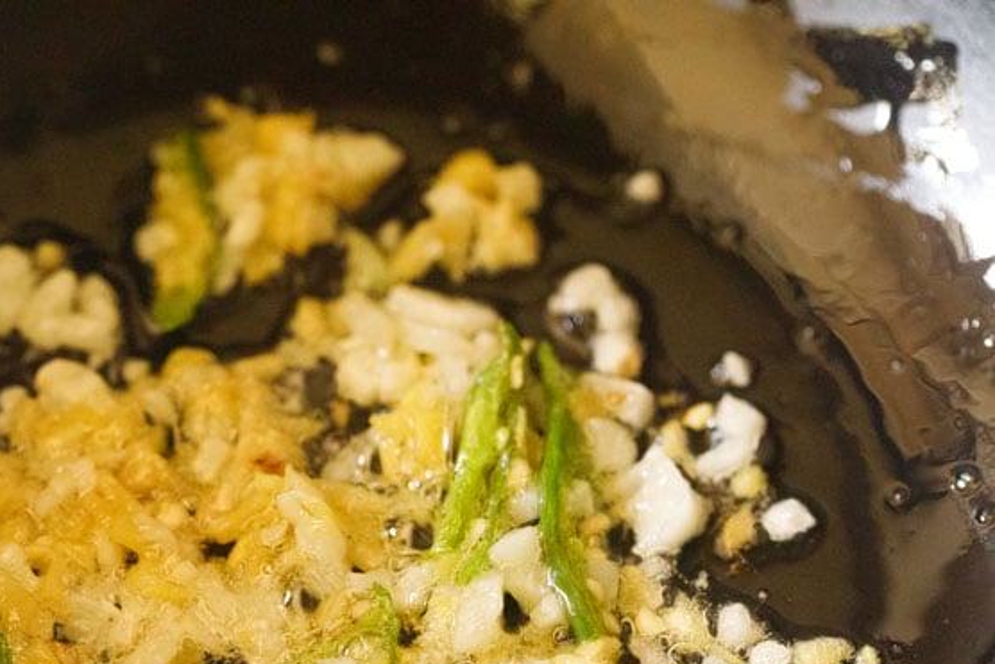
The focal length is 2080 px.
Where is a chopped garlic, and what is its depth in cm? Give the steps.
Pixel: (661, 505)
Edges: (645, 453), (675, 552)
Size in the image = √((675 − 645)² + (552 − 453)²) = 103 px
True size ≈ 1.2 cm
Depth = focal length × true size ÷ size in the image = 2080 × 1.2 ÷ 103 = 24.2 cm
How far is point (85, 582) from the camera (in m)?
0.230
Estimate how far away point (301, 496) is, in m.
0.231
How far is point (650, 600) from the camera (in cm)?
23.3
